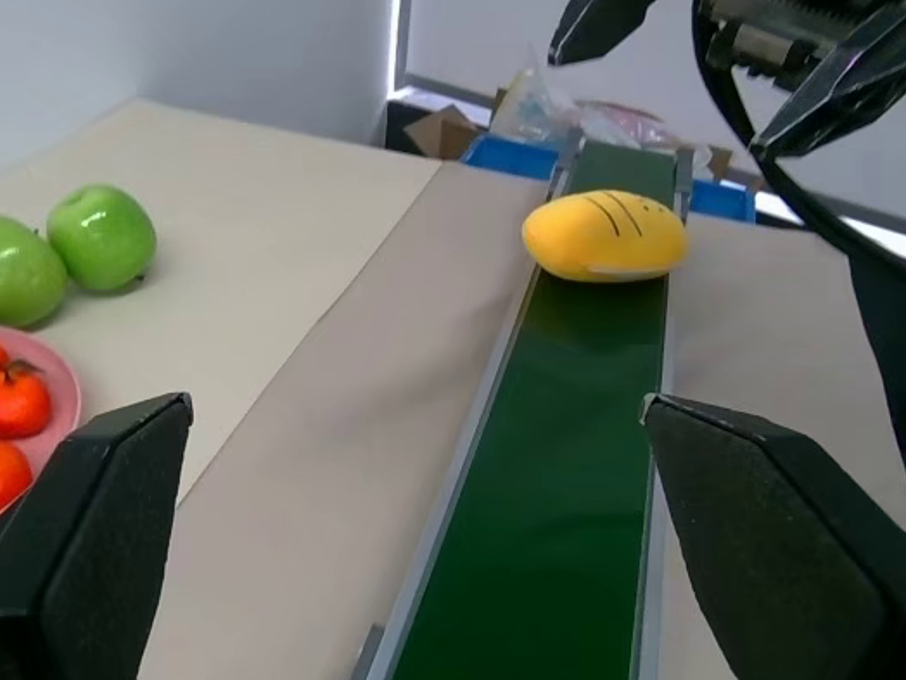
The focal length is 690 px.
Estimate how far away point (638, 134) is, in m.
1.201
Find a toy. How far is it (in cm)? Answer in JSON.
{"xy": [604, 236], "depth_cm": 39.7}
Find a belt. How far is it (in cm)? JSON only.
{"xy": [548, 547], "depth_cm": 26.9}
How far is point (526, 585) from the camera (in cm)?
25.5
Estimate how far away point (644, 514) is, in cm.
28.0
